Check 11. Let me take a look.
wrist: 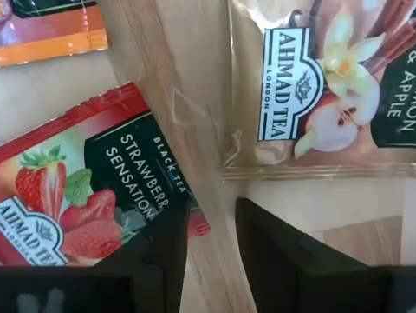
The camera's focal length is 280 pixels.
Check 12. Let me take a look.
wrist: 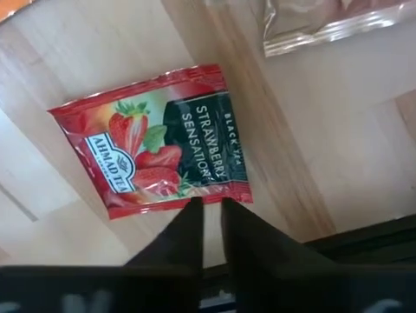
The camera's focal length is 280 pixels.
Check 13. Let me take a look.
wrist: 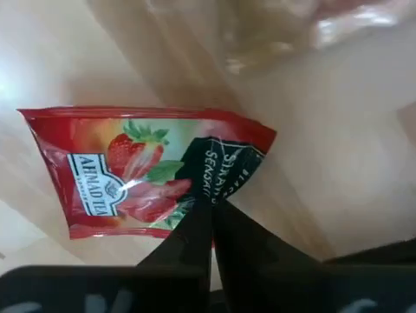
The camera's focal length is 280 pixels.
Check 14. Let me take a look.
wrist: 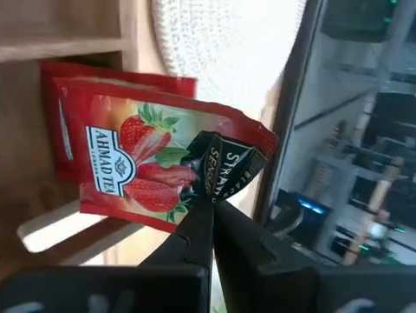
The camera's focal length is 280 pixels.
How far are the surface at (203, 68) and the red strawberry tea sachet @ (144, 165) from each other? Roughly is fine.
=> That's roughly 13 cm.
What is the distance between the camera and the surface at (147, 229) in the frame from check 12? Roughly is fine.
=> It's about 16 cm away.
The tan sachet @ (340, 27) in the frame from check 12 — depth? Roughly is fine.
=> About 10 cm.
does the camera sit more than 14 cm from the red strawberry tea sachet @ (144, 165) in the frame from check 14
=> no
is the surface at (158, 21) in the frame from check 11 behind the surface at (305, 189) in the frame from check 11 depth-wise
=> no
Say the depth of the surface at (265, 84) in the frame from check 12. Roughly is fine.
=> The depth is 11 cm.
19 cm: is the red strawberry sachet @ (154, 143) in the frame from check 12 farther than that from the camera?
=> no
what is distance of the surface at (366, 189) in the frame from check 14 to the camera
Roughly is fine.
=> About 318 cm from the camera.
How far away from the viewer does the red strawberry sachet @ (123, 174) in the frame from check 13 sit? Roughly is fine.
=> I'd say 9 cm.
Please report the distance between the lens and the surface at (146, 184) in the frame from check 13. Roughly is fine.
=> 10 cm, roughly.
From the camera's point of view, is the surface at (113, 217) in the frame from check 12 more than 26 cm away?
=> no
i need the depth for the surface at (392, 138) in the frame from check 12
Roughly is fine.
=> The depth is 12 cm.
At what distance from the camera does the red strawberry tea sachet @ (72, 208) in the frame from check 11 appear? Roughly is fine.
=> Around 9 cm.
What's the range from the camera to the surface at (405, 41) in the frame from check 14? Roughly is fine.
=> Close to 247 cm.
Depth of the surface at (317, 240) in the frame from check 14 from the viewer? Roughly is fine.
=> I'd say 355 cm.
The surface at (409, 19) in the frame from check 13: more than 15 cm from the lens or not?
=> no
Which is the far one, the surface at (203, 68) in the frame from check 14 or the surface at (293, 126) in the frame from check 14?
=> Probably the surface at (293, 126) in the frame from check 14.
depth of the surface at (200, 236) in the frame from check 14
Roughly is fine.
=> I'd estimate 7 cm.
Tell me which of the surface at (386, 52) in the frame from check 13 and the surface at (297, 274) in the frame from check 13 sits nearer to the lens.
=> The surface at (297, 274) in the frame from check 13 is closest.
